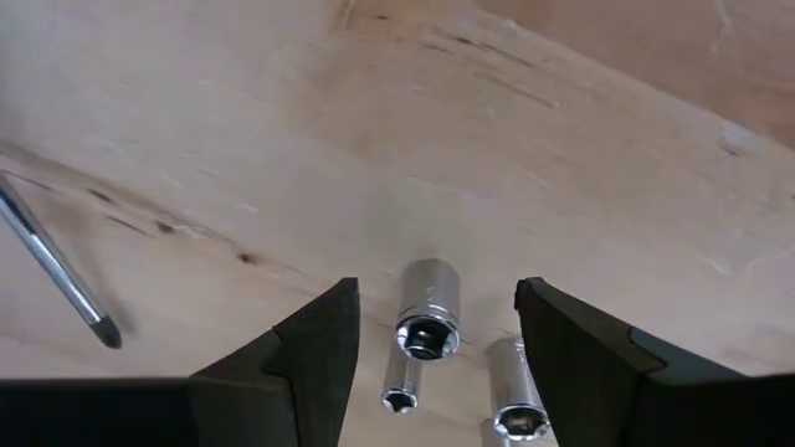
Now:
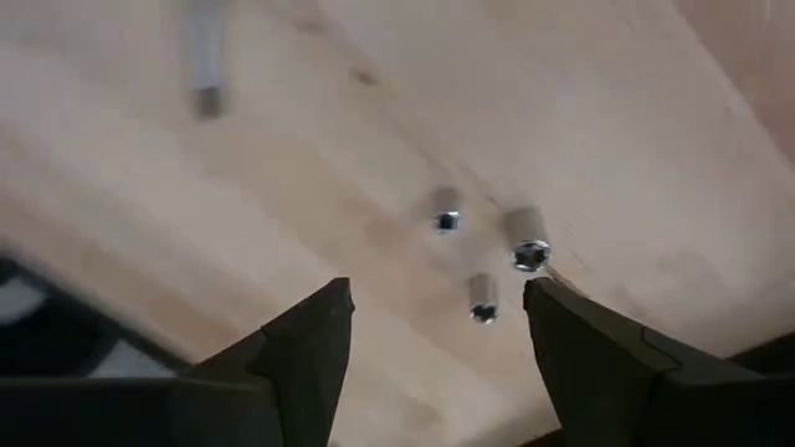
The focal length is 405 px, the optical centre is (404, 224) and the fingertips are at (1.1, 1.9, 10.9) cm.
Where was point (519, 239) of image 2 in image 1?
[504, 387]
